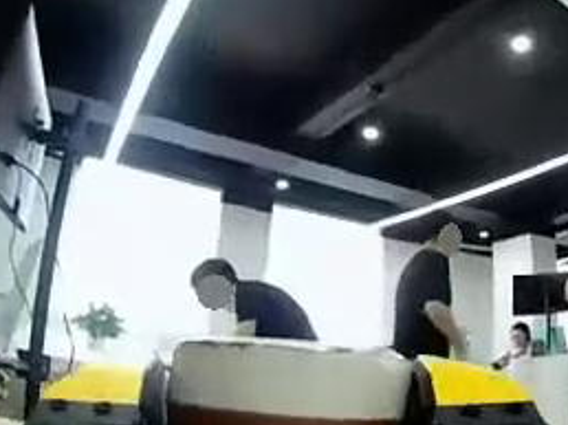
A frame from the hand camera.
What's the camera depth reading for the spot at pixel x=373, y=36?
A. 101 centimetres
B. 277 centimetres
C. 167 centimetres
B

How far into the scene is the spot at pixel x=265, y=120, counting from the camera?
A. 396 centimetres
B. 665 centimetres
A

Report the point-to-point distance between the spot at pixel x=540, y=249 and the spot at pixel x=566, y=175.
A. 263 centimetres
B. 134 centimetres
B

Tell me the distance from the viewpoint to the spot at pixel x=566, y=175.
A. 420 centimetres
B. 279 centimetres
A

